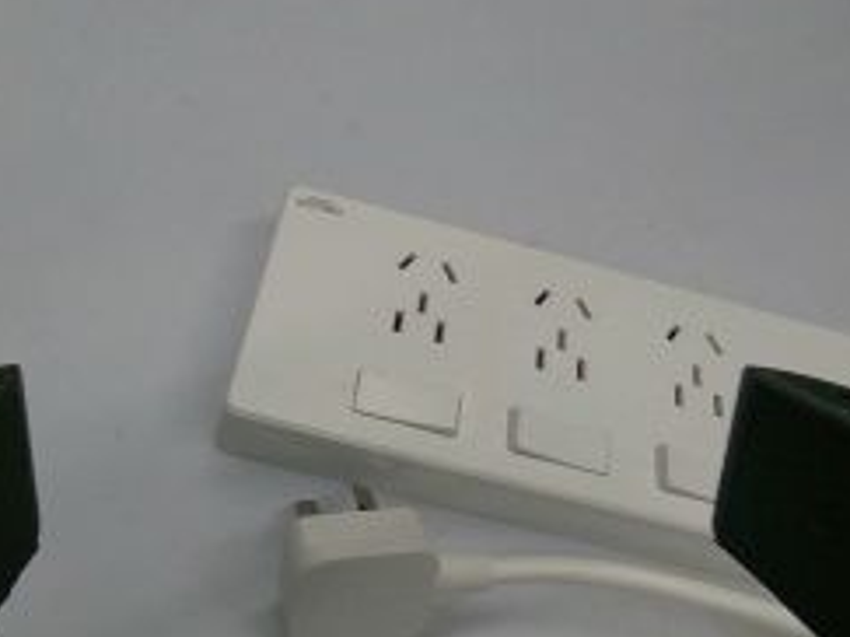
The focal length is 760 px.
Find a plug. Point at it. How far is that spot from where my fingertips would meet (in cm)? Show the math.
Where the fingertips would meet: pixel (393, 405), depth ≈ 11.2 cm
Plug: pixel (358, 582), depth ≈ 17.9 cm
Ahead = object depth - fingertip depth = 17.9 - 11.2 = 6.7 cm
Right of the fingertips ≈ -0.2 cm
Down from the fingertips ≈ 4.3 cm
Straight-line distance = √(ahead² + right² + down²) = √(6.7² + (-0.2)² + 4.3²) = 8.0 cm
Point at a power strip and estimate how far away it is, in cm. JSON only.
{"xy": [491, 379], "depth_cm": 21.9}
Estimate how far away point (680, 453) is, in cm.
21.3
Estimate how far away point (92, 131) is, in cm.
27.4
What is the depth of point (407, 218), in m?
0.244
